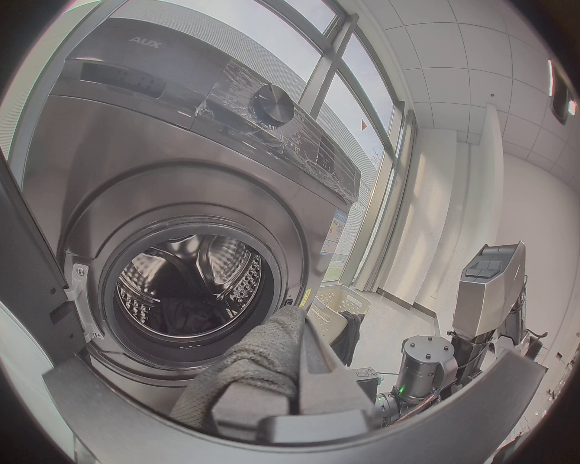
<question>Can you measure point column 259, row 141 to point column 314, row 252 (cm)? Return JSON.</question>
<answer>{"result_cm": 24.9}</answer>
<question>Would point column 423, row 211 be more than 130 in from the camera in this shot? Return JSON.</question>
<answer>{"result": false}</answer>
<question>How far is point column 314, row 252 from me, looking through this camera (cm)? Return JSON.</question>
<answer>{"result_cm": 34.7}</answer>
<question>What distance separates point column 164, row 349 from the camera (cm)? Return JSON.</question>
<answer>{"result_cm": 22.2}</answer>
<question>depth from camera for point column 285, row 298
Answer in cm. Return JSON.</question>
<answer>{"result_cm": 35.0}</answer>
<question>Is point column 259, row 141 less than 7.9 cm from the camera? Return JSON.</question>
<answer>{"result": false}</answer>
